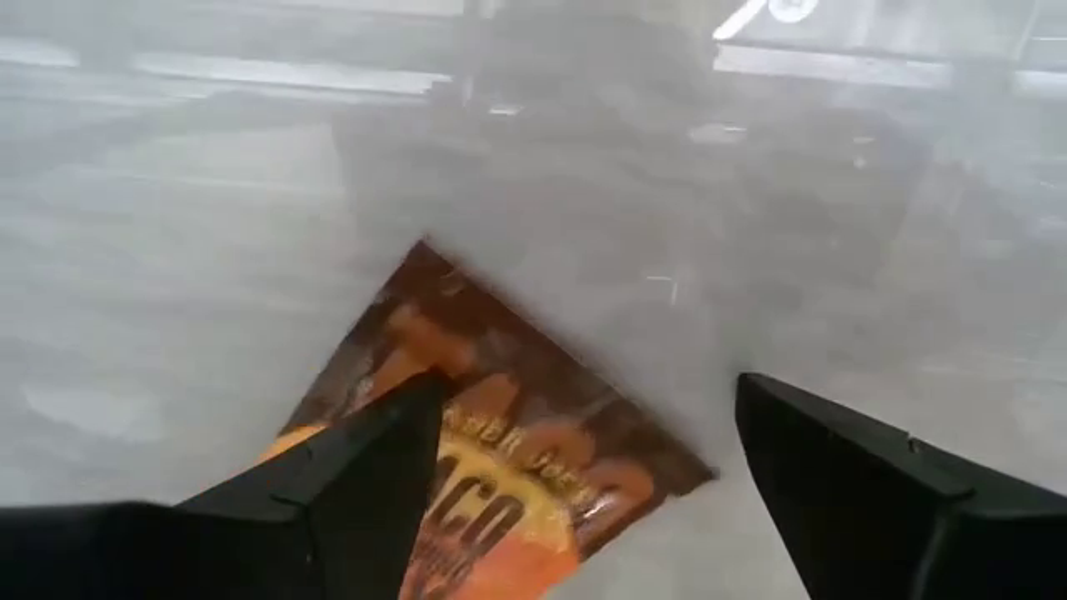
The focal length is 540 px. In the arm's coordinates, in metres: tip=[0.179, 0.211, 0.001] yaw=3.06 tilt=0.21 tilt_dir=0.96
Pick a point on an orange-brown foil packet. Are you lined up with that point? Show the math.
Orange-brown foil packet: pixel (561, 465)
Going straight down, the gripper lands at: (594, 366)
Error right in the image ≈ -0.007 m
Error up in the image ≈ -0.026 m
Image right, in the arm's axes = (cos(yaw), sin(yaw)) = (cos(3.06), sin(3.06)) = (-0.997, 0.082)
Image up, in the arm's axes = (-sin(yaw), cos(yaw)) = (-0.082, -0.997)
Move = error right × image right + error up × image up = -0.007 × (-0.997, 0.082) + (-0.026) × (-0.082, -0.997) = (0.009, 0.025) m
Goal = tip + move = (0.179, 0.211) + (0.009, 0.025) = (0.188, 0.236) m
Distance to move = √(0.009² + 0.025²) = 0.027 m
Lined up (within 0.02 m)? 0.027 ≥ 0.02, so no
